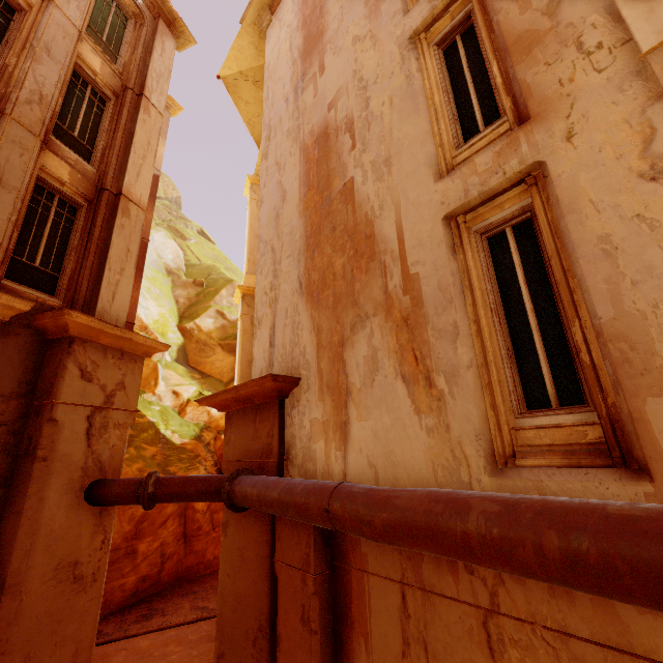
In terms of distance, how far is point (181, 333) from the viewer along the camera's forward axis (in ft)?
70.8

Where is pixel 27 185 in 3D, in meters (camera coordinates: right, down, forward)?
(-6.50, -3.11, 7.08)

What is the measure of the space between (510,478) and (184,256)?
116 ft

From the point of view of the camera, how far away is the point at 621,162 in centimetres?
315

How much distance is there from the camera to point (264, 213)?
9125 mm

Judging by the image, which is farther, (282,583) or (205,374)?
(205,374)

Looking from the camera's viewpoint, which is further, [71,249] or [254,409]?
[71,249]

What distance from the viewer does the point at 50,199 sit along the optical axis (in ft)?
25.7

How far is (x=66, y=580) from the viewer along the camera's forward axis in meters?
6.25

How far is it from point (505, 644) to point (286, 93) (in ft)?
39.8

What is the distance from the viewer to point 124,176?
9.16 meters

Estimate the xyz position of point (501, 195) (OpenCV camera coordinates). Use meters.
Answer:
(2.14, -1.71, 4.17)

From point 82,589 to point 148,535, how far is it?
257 inches

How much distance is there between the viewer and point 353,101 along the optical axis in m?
6.85

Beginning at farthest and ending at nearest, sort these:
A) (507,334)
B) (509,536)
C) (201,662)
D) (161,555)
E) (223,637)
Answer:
(161,555), (201,662), (223,637), (507,334), (509,536)

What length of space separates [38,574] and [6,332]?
14.7ft

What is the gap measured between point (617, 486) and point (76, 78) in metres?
13.7

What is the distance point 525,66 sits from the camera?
13.4 ft

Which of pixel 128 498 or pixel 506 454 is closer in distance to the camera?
pixel 506 454

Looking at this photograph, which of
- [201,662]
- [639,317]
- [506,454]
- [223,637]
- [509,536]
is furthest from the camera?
[201,662]

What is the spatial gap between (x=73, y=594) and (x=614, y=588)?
28.5ft

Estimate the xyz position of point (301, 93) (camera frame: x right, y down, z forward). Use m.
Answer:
(-0.79, -6.33, 8.82)

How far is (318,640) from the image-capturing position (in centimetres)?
439
